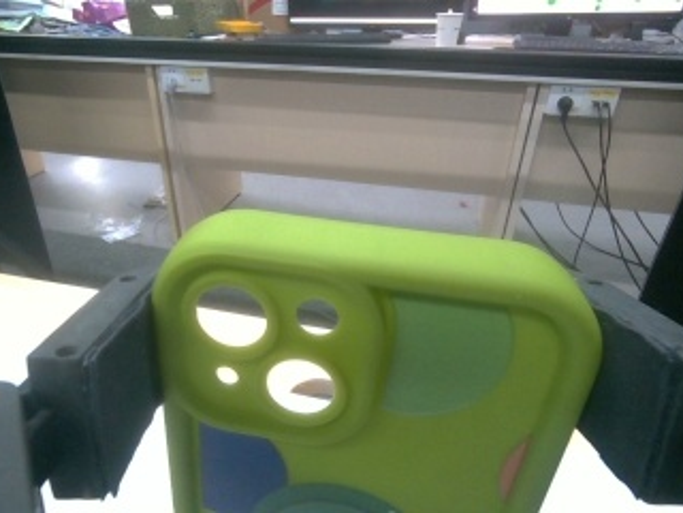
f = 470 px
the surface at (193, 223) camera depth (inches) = 72.1
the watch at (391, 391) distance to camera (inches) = No watch in view
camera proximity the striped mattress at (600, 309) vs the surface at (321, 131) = Not in view
